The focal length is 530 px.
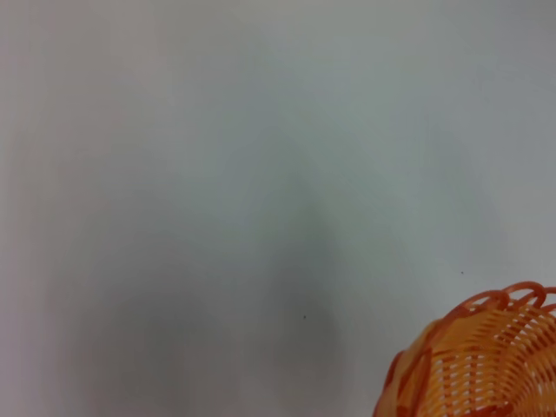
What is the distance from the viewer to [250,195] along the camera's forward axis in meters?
0.324

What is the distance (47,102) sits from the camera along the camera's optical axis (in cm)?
29.8

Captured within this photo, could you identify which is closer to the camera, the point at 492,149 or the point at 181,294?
the point at 181,294

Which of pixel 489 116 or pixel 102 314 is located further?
pixel 489 116

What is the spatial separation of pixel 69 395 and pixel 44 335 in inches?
1.34

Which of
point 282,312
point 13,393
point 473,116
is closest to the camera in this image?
point 13,393

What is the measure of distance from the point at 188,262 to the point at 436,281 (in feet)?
0.536

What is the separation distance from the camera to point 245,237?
0.320m

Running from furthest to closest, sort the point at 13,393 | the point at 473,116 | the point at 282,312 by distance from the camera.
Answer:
the point at 473,116
the point at 282,312
the point at 13,393

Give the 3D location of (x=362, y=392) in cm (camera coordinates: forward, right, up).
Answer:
(32.9, 5.3, -10.9)

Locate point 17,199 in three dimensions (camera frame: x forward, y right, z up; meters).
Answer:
(0.287, -0.139, 0.008)

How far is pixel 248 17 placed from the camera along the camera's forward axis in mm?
338

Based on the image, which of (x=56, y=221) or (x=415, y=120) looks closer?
(x=56, y=221)

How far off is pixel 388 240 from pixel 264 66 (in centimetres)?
13.7

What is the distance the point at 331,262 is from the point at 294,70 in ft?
0.411

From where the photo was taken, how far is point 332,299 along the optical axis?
13.01 inches

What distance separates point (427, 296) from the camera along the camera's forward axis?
0.349 m

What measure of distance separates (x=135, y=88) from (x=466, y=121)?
8.84 inches

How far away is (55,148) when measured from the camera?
0.971ft

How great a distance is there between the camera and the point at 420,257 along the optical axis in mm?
351

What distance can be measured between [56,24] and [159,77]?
6.3 centimetres

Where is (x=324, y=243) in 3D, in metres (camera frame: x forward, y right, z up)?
(0.334, 0.030, -0.018)

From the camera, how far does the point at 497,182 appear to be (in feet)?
1.233
